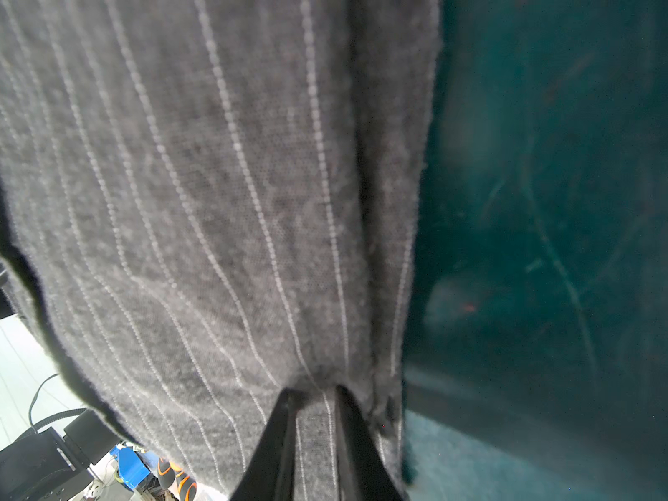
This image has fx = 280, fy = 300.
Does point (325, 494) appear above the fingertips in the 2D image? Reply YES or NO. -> NO.
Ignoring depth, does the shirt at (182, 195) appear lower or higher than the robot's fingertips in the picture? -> Higher.
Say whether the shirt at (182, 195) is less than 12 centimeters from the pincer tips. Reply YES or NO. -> YES.
